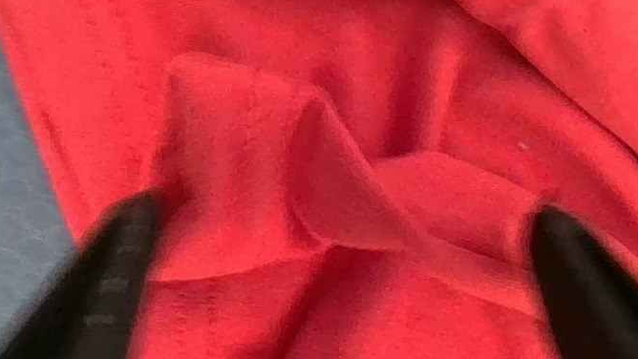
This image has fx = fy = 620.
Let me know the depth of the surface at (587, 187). 16.3 cm
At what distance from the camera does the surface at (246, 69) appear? 13.5 cm
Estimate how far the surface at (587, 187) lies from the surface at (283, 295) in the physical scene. 8.3 cm
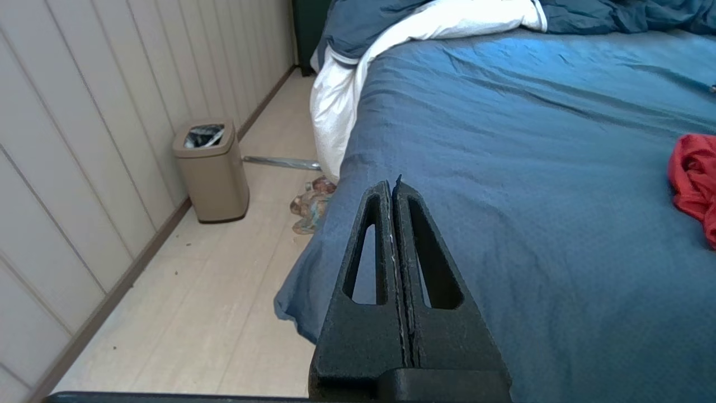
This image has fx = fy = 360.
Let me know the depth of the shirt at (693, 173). 39.1 cm
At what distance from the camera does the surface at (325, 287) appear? 38.3 cm
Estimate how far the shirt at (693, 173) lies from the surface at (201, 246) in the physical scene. 98.6 cm
